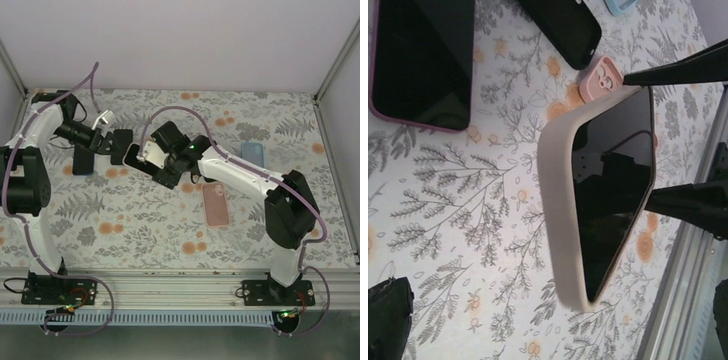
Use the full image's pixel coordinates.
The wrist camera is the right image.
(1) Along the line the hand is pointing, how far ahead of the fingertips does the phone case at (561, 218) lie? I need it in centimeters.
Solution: 1.8
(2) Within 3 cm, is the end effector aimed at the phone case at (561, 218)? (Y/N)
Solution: Y
